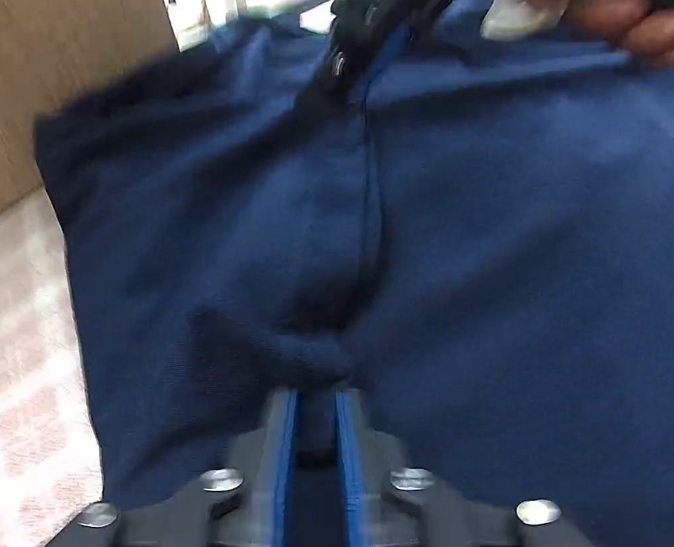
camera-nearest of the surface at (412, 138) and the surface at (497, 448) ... the surface at (497, 448)
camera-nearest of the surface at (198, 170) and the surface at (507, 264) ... the surface at (507, 264)
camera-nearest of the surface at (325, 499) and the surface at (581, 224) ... the surface at (325, 499)
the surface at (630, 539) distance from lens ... 0.09 meters
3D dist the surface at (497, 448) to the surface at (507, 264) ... 0.07 meters
